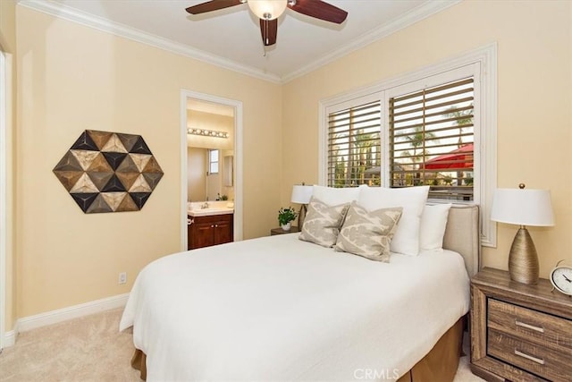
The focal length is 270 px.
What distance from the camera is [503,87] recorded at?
2.05m

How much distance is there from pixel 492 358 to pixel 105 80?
4010 millimetres

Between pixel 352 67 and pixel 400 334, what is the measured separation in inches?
111

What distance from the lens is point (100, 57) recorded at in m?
2.74

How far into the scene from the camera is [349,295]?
134 cm

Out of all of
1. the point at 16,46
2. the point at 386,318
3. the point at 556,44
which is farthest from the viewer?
the point at 16,46

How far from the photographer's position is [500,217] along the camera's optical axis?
178 centimetres

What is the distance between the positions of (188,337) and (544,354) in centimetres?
198

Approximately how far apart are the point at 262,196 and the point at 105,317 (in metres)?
2.30

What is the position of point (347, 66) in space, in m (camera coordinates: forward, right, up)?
(3.22, 0.73, 1.48)

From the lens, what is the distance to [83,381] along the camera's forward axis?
177 cm

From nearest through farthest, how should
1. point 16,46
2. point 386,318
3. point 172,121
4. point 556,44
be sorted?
point 386,318
point 556,44
point 16,46
point 172,121

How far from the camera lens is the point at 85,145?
8.66ft

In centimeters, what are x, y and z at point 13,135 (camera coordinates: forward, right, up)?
(225, -226, 46)

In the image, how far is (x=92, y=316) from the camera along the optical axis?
104 inches

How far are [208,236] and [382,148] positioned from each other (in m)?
2.73

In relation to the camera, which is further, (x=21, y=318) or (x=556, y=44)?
(x=21, y=318)

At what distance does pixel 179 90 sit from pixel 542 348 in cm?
387

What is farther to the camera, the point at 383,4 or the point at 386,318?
the point at 383,4

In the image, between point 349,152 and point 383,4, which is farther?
point 349,152

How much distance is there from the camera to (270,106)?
413 centimetres

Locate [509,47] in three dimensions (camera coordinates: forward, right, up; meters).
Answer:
(2.02, 1.68, 1.07)

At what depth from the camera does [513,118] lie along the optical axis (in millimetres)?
2012
